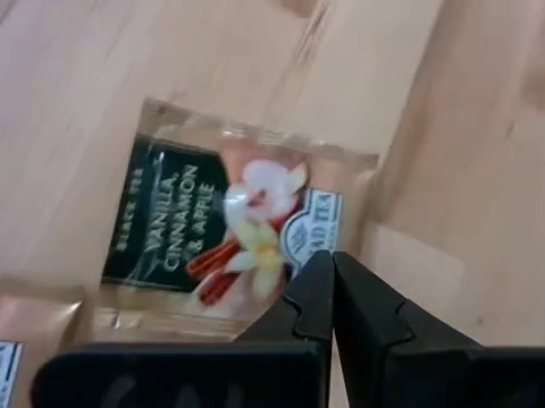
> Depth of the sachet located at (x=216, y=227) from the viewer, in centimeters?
I'd say 11.0 cm.
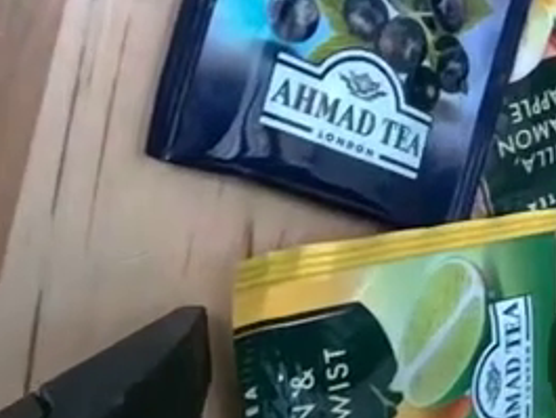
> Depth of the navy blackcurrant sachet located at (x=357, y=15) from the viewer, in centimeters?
I'd say 11.5 cm.
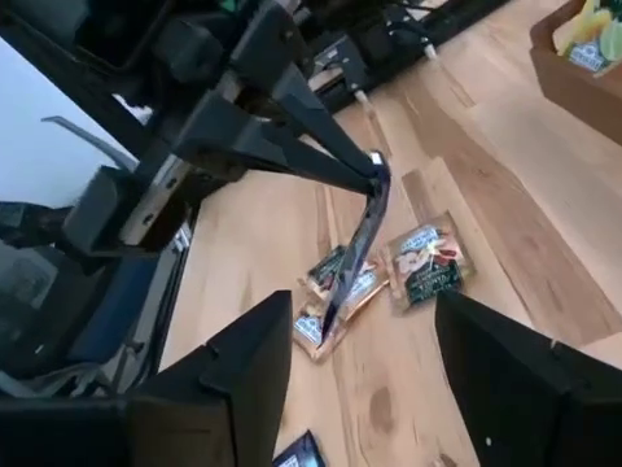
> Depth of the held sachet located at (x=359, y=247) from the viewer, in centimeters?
I'd say 17.6 cm.
